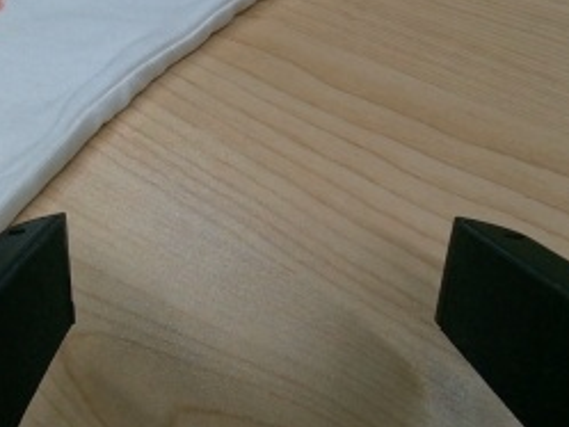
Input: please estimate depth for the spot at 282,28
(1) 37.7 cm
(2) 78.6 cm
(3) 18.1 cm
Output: (3) 18.1 cm
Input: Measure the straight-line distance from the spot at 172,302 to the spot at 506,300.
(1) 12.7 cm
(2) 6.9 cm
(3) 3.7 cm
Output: (2) 6.9 cm
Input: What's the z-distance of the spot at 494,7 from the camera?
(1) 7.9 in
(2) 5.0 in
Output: (1) 7.9 in
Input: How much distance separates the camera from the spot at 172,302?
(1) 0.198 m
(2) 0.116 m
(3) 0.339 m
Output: (2) 0.116 m
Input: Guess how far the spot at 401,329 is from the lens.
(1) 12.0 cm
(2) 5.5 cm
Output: (1) 12.0 cm
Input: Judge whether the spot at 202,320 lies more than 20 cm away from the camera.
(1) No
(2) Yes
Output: (1) No
